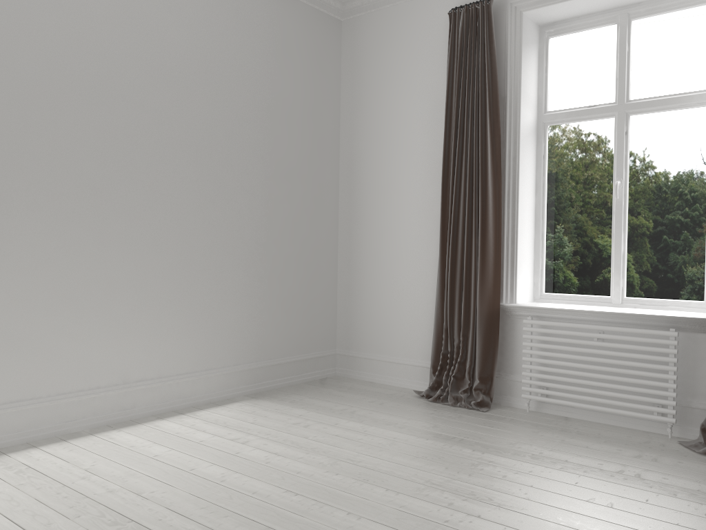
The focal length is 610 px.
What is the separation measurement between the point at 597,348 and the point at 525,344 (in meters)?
0.43

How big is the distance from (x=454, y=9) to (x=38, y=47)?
2.64 metres

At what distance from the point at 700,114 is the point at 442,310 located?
6.56ft

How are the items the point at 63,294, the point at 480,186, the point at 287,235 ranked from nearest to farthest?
the point at 63,294, the point at 480,186, the point at 287,235

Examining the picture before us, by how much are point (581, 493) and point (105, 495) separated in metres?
1.95

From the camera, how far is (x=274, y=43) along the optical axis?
14.5ft

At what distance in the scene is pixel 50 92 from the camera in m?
3.19

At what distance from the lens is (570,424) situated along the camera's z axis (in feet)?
12.0

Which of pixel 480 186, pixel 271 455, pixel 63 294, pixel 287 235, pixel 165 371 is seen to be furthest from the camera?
pixel 287 235

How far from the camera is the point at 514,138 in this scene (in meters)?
4.07

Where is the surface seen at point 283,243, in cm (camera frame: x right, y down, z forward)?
(-52, -16, 452)

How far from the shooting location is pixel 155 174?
12.1ft

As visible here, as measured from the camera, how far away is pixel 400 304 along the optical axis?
462 cm

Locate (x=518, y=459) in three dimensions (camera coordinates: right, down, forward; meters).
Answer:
(0.80, 0.95, 2.98)

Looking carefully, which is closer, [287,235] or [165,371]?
[165,371]

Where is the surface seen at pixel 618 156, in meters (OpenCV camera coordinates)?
(1.71, -0.70, 3.94)

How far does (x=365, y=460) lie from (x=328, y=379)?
6.32ft

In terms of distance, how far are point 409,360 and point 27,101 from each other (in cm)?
297

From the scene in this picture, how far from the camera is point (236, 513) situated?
2.31m

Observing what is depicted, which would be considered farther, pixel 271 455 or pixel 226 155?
pixel 226 155

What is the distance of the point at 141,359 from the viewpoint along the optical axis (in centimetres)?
364

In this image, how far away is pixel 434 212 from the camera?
4.43 m

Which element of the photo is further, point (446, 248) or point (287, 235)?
point (287, 235)
